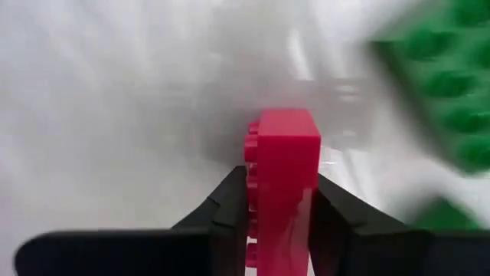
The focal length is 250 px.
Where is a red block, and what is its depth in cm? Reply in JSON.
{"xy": [281, 150], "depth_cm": 7.6}
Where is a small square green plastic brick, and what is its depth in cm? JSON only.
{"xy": [432, 47], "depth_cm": 9.0}
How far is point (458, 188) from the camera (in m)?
0.118
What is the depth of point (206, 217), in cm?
6.4
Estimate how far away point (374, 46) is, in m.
0.098
